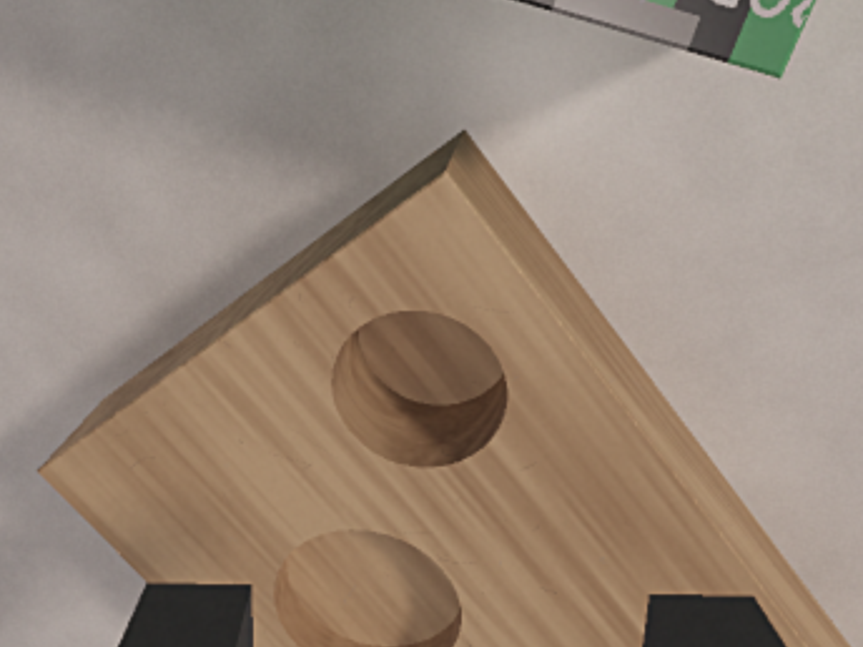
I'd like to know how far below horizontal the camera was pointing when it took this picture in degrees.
65°
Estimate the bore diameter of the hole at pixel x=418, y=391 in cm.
3.9 centimetres
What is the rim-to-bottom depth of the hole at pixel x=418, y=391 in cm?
3.0 centimetres
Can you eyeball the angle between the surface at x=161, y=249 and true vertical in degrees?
90°
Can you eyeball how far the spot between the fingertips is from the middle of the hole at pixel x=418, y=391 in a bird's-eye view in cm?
2.1 centimetres
